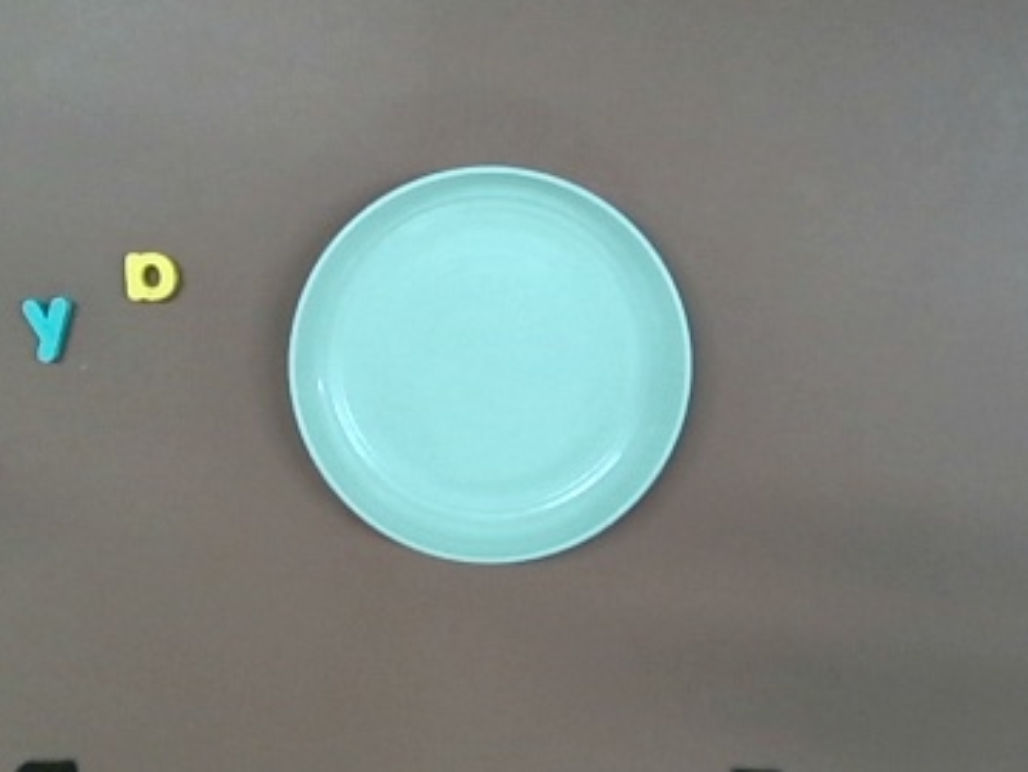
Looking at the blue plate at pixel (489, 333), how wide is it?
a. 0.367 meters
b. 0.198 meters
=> b.
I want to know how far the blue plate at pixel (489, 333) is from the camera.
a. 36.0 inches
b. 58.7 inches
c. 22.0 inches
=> c.
